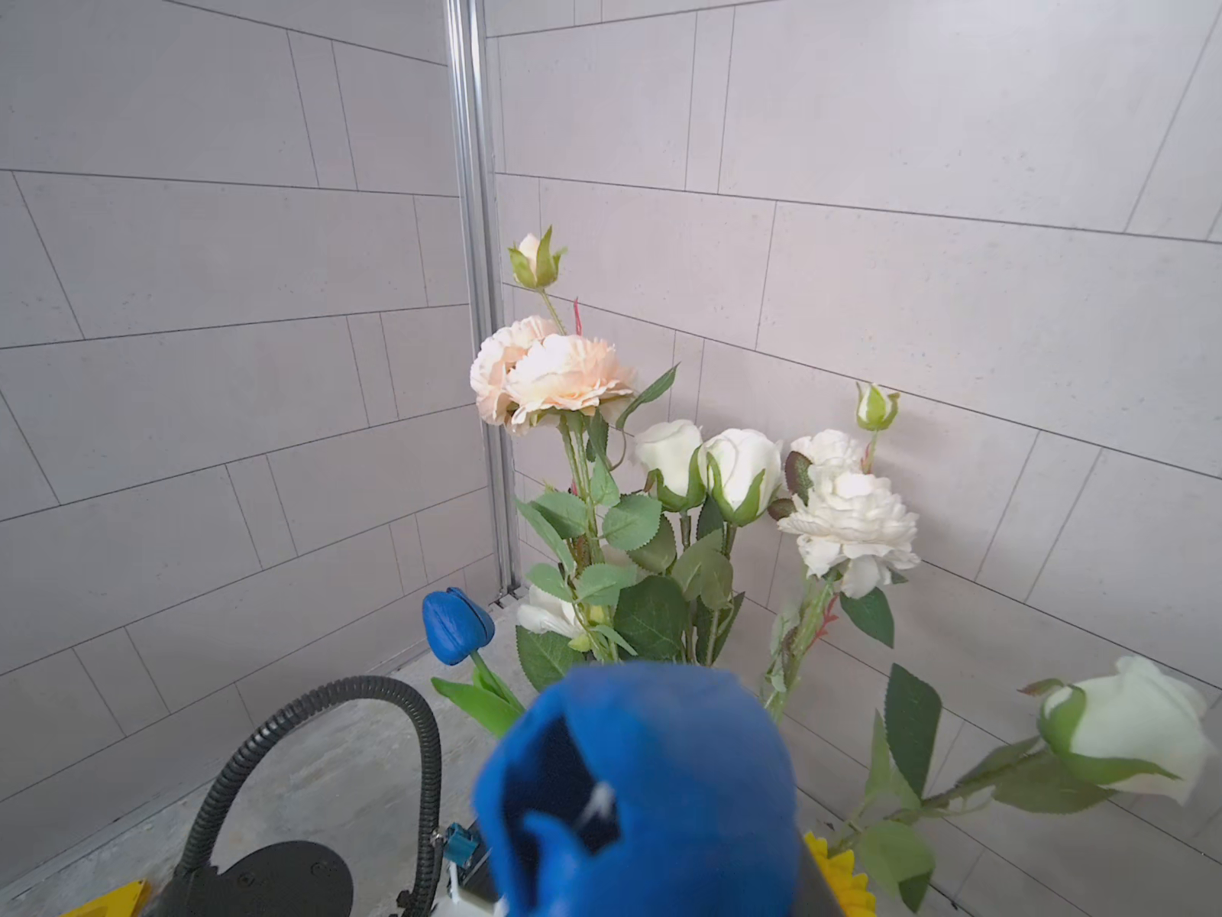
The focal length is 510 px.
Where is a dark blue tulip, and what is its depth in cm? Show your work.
Pixel: (457, 622)
Edge pixels: (433, 592), (473, 652)
Apparent span = √((473 − 433)² + (652 − 592)²) = 72 px
True span ≈ 4.0 cm
Distance from the camera = focal length × true span ÷ apparent span = 510 × 4.0 ÷ 72 = 28.3 cm
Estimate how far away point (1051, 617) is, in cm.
40.3
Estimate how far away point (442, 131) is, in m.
0.597
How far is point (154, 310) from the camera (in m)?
0.473
